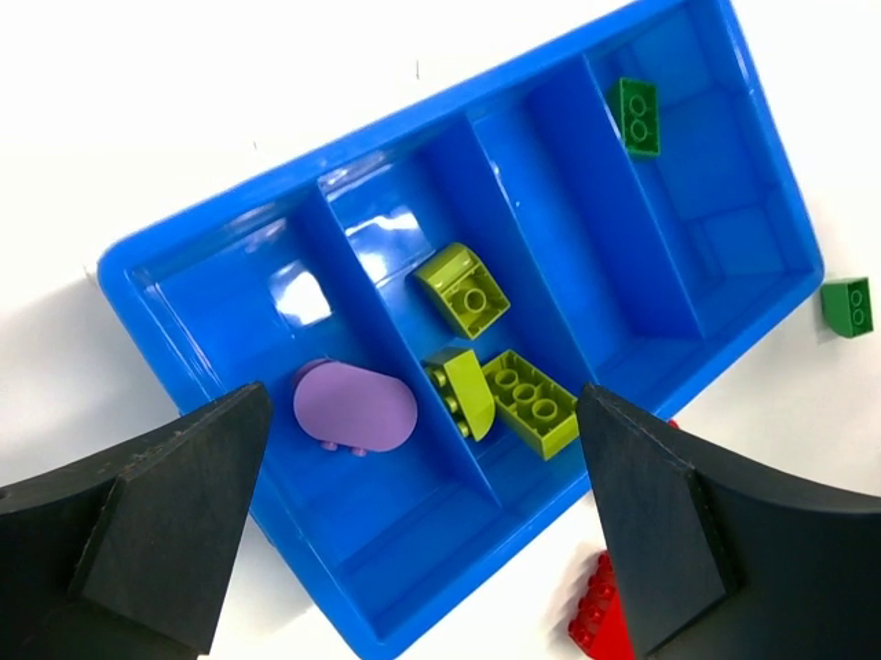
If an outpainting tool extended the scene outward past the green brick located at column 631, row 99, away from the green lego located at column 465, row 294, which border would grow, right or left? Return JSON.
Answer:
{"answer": "right"}
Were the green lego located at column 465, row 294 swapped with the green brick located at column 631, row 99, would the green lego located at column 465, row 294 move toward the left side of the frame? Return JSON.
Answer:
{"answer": "no"}
